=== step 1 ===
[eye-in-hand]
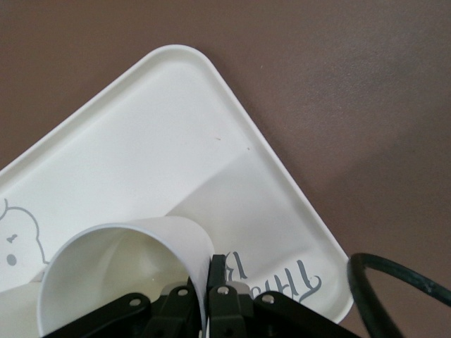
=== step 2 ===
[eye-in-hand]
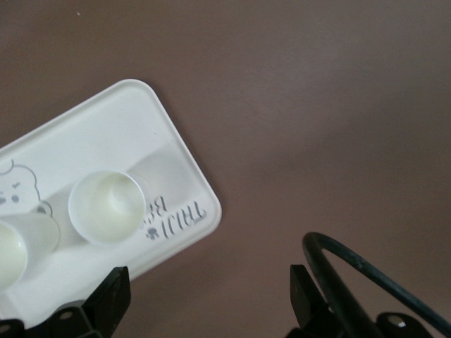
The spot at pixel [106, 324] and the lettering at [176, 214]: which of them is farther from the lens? The lettering at [176, 214]
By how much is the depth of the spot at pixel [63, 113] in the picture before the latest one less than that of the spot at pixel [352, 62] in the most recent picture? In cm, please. 15.2 centimetres
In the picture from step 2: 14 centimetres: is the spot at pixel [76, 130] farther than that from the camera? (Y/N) Y
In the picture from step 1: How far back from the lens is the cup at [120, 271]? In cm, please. 17.9 centimetres
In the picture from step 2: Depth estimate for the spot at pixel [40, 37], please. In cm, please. 33.5 centimetres
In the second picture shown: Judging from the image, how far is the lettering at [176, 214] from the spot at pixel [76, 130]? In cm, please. 16.5 centimetres
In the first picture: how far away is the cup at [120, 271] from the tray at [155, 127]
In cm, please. 10.3 centimetres
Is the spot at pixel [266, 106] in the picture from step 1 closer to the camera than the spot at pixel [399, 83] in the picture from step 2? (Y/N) Y
